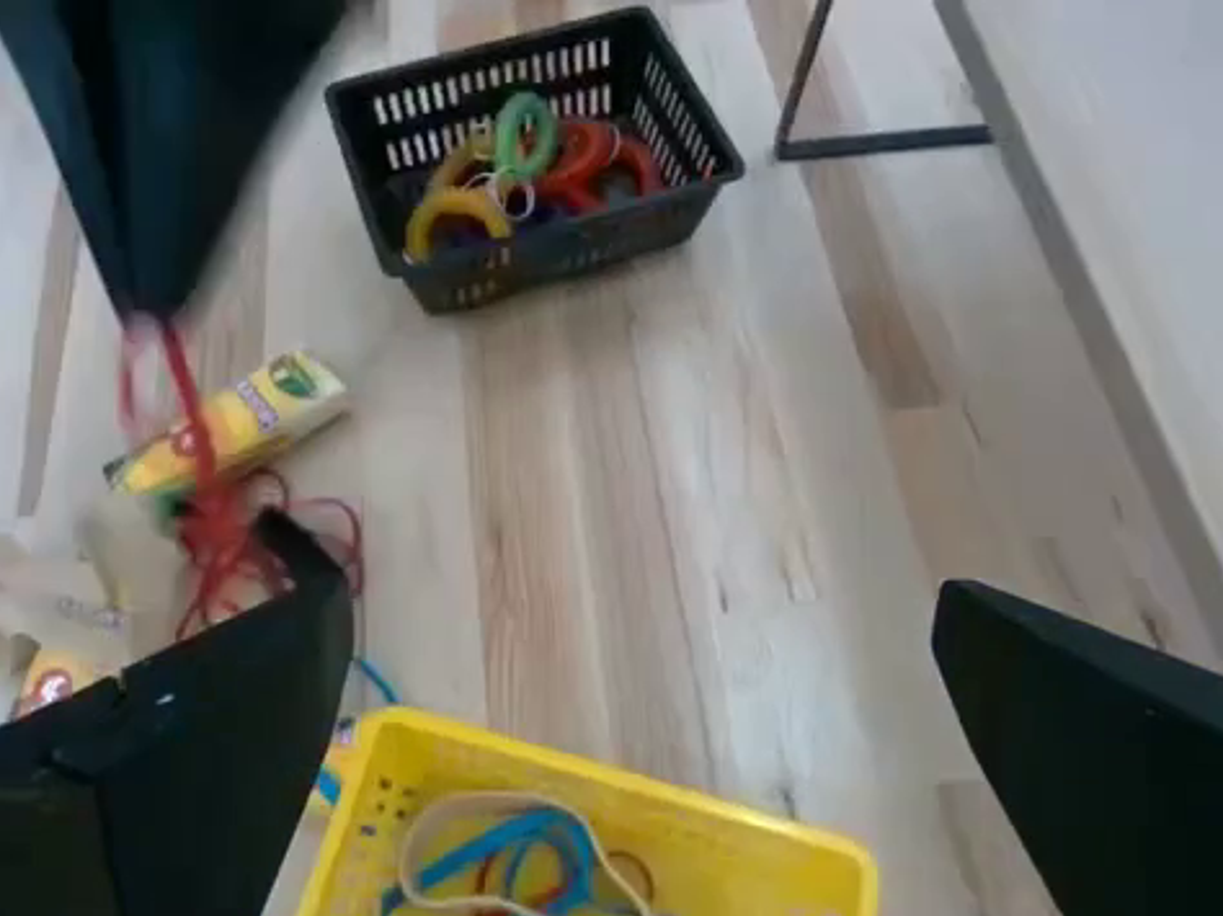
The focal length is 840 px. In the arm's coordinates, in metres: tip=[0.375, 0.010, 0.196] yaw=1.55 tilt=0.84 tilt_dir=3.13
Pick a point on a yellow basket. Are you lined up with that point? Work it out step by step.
Yellow basket: at (749, 868)
Spot straight below the gripper: (606, 770)
Gap right in the picture: about 0.047 m
Gap up in the picture: about -0.025 m
Picture right, in the arm's axes = (cos(yaw), sin(yaw)) = (cos(1.55), sin(1.55)) = (0.021, 1.000)
Picture up, in the arm's axes = (-sin(yaw), cos(yaw)) = (-1.000, 0.021)
Move = gap right * picture right + gap up * picture up = 0.047 * (0.021, 1.000) + (-0.025) * (-1.000, 0.021) = (0.026, 0.046) m
Target = tip + move = (0.375, 0.010) + (0.026, 0.046) = (0.401, 0.056) m
Length of the move = sqrt(0.026^2 + 0.046^2) = 0.053 m
Lined up (within 0.02 m)? 0.053 >= 0.02, so no
